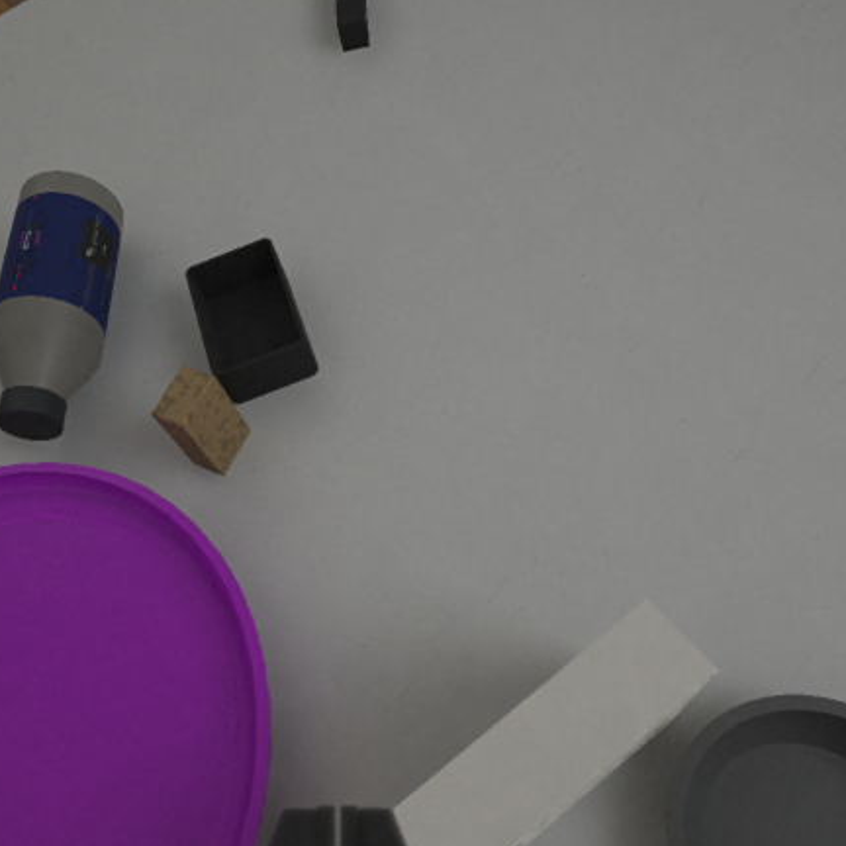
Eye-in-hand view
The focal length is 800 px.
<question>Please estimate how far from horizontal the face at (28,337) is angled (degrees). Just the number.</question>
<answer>32</answer>
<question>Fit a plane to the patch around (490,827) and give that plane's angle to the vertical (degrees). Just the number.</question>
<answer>90</answer>
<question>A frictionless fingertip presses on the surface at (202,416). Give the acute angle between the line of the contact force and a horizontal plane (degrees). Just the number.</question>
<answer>1</answer>
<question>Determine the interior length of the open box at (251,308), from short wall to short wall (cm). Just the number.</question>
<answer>6.6</answer>
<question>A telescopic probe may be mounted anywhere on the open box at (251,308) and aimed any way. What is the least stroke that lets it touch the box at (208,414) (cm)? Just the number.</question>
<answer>1.0</answer>
